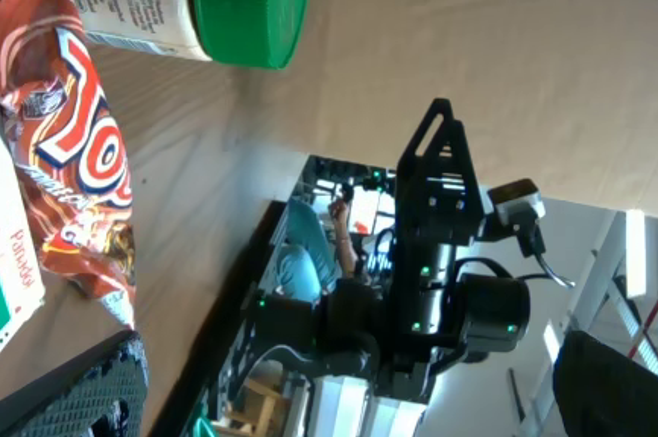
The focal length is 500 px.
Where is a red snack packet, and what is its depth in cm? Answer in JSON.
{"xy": [34, 61], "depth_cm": 12.6}
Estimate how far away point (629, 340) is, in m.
3.592
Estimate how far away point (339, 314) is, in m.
0.468
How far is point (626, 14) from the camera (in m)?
0.816
